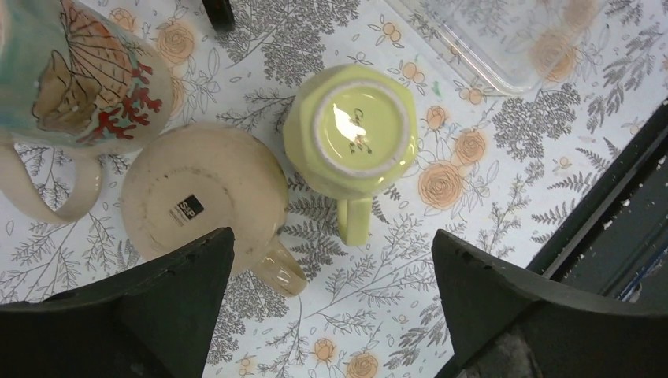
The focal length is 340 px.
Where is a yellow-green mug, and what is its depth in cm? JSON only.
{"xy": [351, 127], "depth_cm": 16.6}
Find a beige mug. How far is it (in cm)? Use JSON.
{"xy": [205, 184], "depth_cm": 18.0}
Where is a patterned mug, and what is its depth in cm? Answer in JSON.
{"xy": [87, 98], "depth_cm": 16.8}
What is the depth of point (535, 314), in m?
0.073
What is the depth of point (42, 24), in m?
0.137
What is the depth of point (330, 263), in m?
0.285
